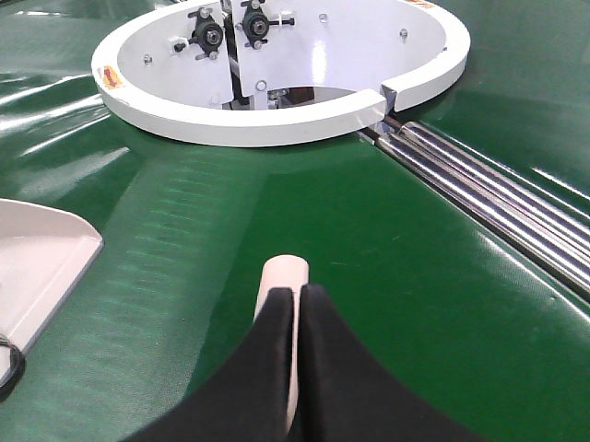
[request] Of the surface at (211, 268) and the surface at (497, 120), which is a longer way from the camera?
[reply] The surface at (497, 120) is farther.
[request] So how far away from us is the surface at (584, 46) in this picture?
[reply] It's about 32.7 inches away.
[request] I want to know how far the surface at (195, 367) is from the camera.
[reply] 14.4 inches, roughly.
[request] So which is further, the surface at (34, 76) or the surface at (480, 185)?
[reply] That's the surface at (34, 76).
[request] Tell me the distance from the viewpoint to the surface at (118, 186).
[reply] 21.6 inches from the camera.
